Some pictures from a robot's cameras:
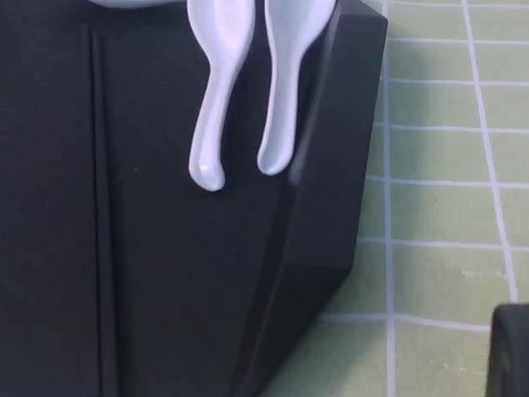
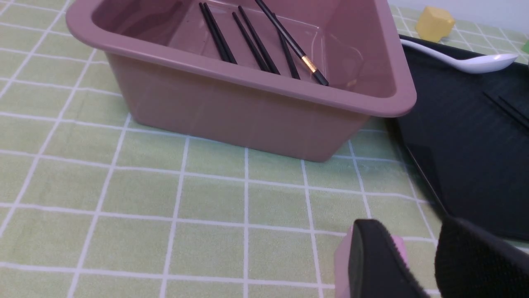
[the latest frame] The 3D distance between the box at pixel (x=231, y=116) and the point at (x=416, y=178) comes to 18.0 cm.
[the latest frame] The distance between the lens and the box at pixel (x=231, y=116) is 27.4 cm.
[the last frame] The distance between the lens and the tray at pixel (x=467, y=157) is 37.1 cm.
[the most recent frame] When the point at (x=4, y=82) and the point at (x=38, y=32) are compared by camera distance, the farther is the point at (x=38, y=32).
